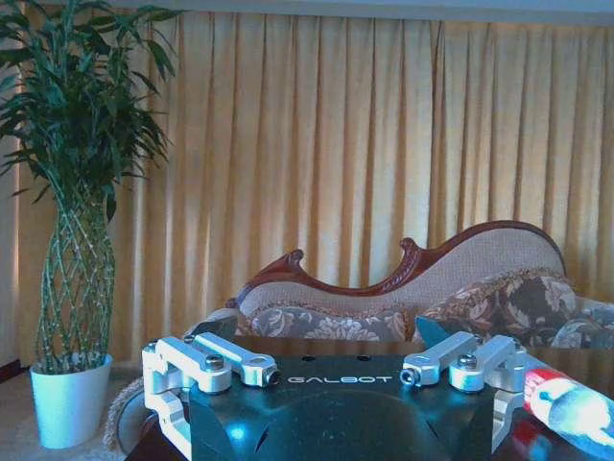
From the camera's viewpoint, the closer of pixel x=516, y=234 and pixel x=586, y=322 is pixel x=586, y=322.
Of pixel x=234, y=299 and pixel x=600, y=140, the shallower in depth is pixel x=234, y=299.
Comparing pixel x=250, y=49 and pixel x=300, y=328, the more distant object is pixel x=250, y=49.
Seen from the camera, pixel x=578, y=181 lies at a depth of 8.2ft.
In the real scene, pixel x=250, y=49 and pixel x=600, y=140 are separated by 7.7ft, point to point.
